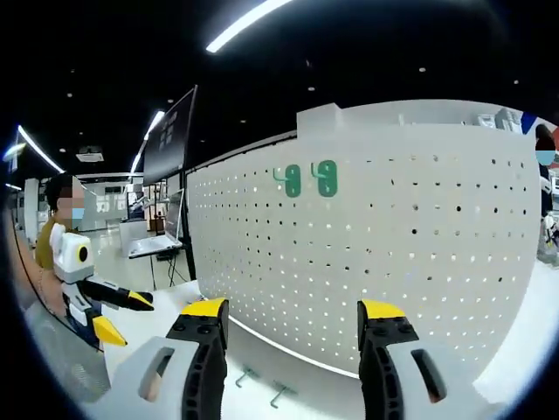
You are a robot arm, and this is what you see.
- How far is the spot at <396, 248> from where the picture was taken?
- 17.7 cm
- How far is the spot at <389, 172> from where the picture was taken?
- 17.5 cm
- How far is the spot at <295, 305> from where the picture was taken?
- 26.8 cm
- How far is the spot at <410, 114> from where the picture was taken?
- 192.2 cm
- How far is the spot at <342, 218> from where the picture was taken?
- 21.3 cm
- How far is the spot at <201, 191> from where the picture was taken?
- 41.7 cm
